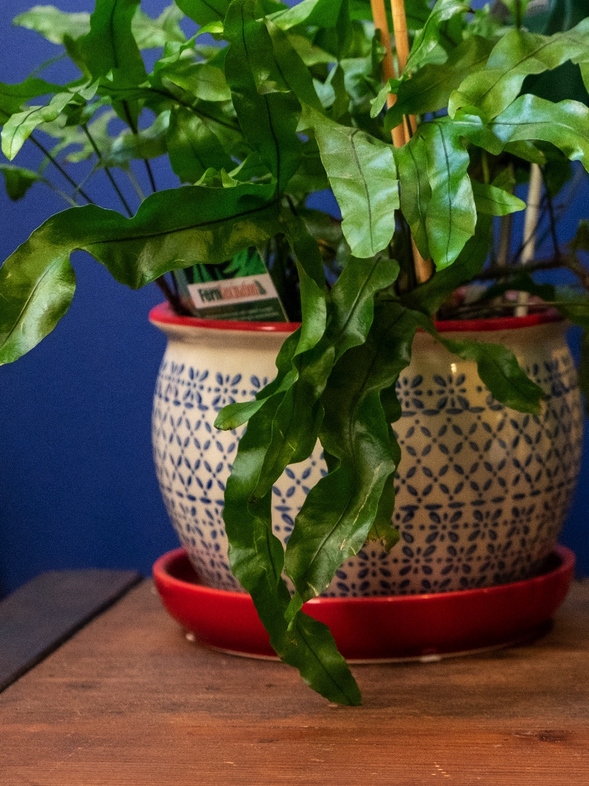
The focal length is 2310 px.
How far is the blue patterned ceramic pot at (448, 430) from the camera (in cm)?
86.3
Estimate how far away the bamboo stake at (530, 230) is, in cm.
96.1
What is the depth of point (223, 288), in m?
0.872
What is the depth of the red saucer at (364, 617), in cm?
87.2
